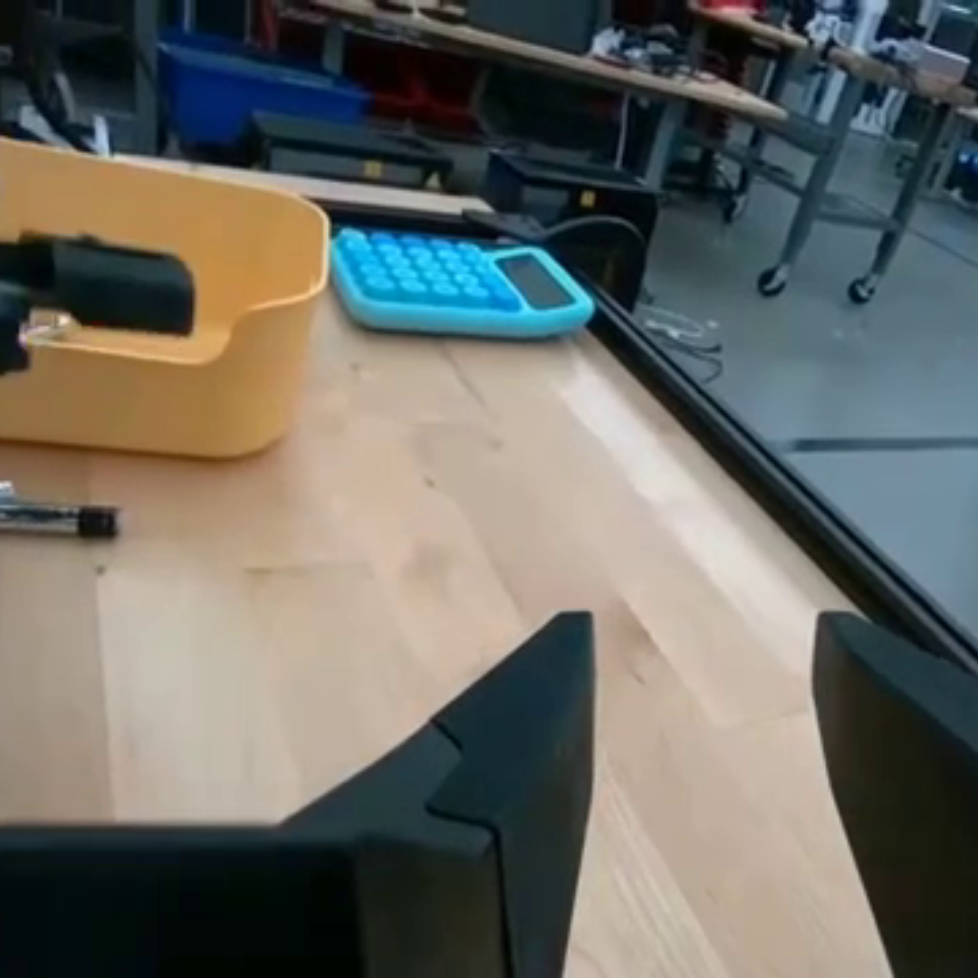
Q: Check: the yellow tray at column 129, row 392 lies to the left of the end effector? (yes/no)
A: Yes
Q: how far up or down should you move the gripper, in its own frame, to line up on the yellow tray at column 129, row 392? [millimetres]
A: Down 29 millimetres
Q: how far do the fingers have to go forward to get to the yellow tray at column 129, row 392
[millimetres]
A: 240 millimetres
